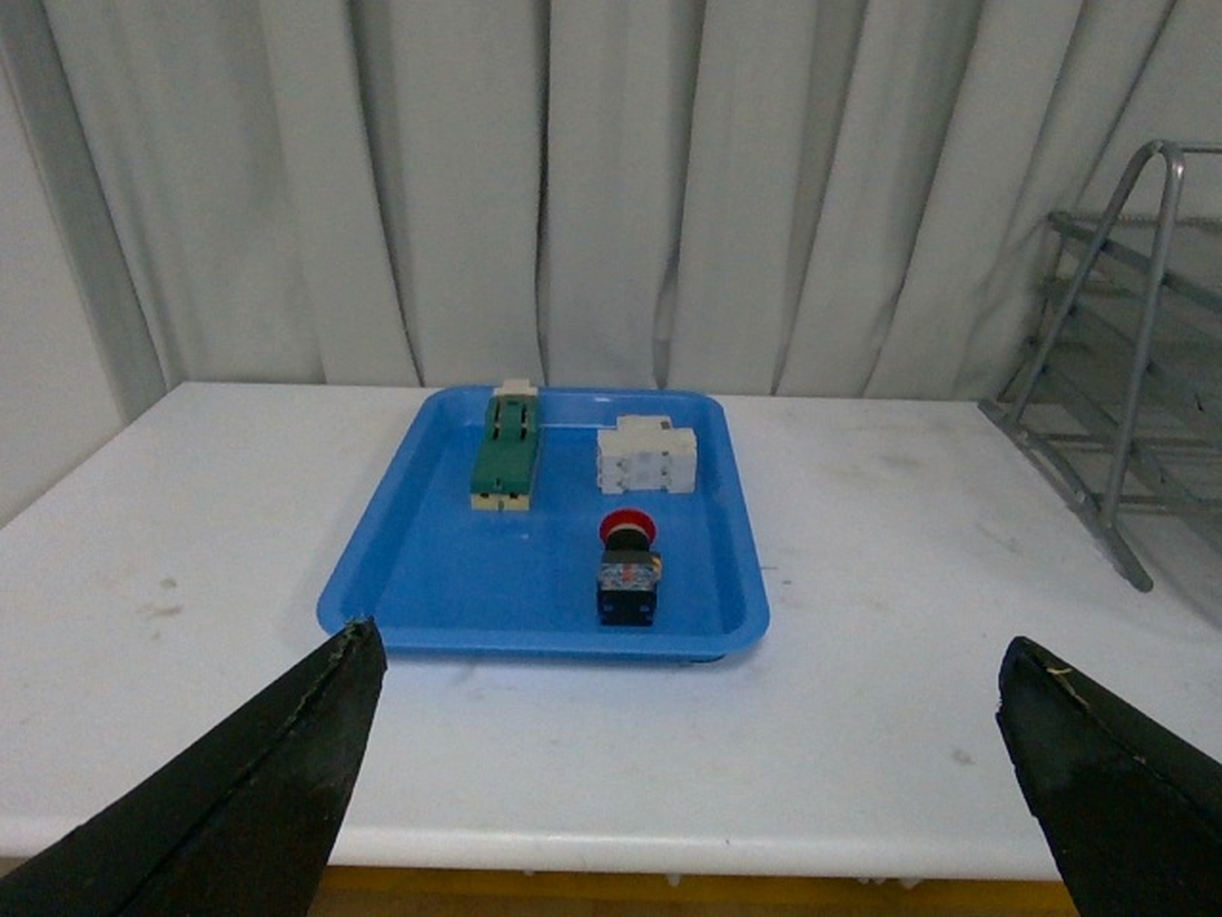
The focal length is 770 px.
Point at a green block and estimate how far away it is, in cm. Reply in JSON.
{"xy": [508, 449], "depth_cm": 59.0}
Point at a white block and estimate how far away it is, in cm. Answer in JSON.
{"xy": [648, 459], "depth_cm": 57.7}
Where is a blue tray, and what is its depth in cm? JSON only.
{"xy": [411, 574], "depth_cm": 50.6}
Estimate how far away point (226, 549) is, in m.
0.525
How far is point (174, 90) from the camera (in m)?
0.583
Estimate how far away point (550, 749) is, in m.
0.392
